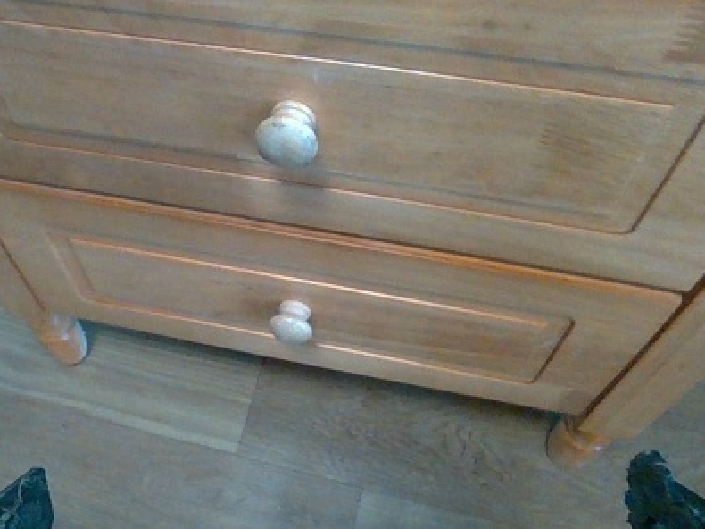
**From this vantage point, how far off is the surface at column 125, row 406?**
22.4 in.

**From this vantage point, how far off is the surface at column 306, row 490?**
21.2 in.

**From this vantage point, how far off is the surface at column 99, row 297?**
18.2 in.

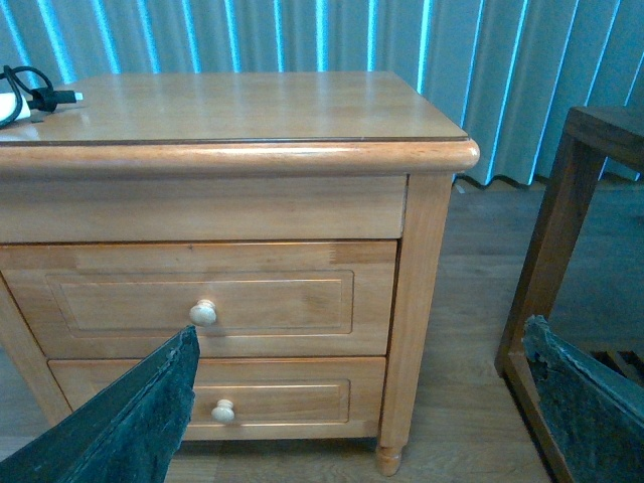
**From this vantage point, how far off is the surface at column 514, row 72?**
50.3 in.

**From this vantage point, how far off is the surface at column 134, row 52?**
45.5 in.

**From this vantage point, how far off is the surface at column 543, row 78?**
48.7 in.

